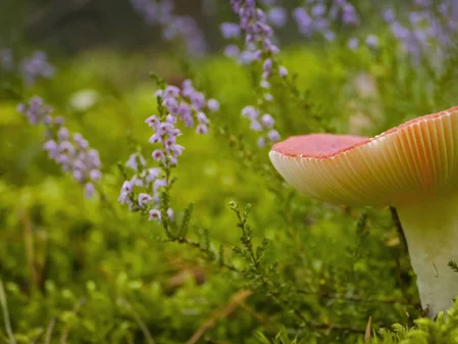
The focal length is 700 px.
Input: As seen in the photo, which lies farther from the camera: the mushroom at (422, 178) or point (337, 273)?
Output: Point (337, 273)
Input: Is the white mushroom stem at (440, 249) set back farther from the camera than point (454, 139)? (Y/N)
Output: Y
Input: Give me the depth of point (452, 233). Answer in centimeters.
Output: 17.8cm
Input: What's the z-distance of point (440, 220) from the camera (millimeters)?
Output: 177mm
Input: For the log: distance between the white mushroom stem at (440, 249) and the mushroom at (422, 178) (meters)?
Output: 0.026m
